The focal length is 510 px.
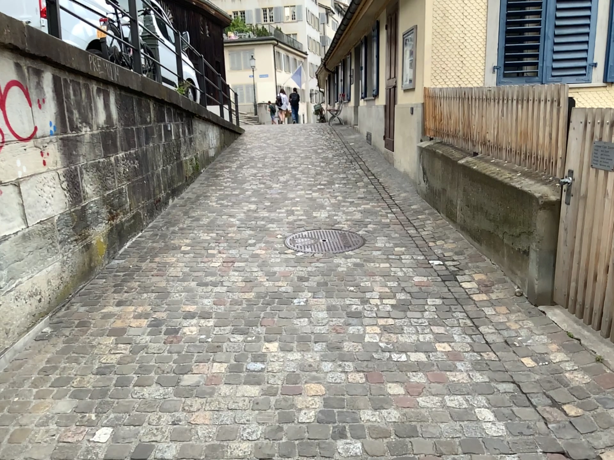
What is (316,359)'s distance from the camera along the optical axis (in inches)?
106

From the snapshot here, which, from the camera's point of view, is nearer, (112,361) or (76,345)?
(112,361)

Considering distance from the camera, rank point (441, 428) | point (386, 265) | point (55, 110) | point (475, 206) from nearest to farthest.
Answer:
point (441, 428), point (55, 110), point (386, 265), point (475, 206)

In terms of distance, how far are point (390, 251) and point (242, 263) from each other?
4.07ft

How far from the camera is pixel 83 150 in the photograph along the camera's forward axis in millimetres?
3709

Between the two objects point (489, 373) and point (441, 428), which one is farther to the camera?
point (489, 373)

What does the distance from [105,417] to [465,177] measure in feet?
11.0

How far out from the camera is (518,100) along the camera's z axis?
3516 mm

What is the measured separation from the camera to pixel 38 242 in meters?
3.04

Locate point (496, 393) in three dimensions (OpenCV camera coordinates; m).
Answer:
(0.90, 0.75, 2.38)

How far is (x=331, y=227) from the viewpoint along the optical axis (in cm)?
499

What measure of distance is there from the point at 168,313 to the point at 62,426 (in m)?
1.09

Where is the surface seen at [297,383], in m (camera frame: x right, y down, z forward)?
(-0.02, 0.74, 2.48)

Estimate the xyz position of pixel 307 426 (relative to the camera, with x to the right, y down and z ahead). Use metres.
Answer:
(0.02, 0.83, 2.17)

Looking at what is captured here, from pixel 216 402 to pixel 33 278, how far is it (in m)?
1.42

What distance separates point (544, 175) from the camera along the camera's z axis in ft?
10.7

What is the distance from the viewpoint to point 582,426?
2150mm

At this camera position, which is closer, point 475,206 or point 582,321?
point 582,321

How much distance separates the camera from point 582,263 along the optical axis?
2877mm

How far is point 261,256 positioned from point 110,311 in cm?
133

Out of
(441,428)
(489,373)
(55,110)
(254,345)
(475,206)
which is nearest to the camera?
(441,428)

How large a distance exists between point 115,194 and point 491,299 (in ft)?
10.1

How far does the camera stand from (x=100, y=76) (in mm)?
3967
